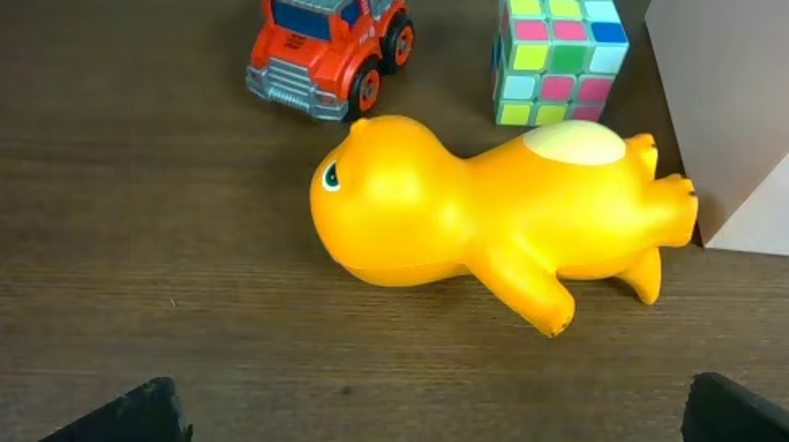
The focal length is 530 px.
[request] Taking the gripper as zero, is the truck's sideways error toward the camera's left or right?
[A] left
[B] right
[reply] A
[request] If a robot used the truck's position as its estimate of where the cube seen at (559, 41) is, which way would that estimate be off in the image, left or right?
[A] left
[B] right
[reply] A
